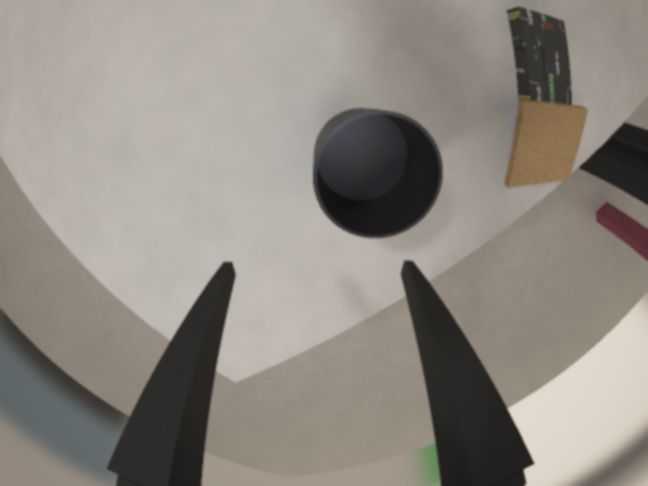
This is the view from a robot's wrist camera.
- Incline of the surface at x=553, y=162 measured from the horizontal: 14 deg
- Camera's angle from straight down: 30 deg
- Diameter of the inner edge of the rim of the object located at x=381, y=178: 7.2 centimeters
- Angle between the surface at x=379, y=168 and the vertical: 90 deg
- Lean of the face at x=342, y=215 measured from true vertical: 1 deg
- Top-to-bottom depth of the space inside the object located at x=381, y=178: 6.0 centimeters
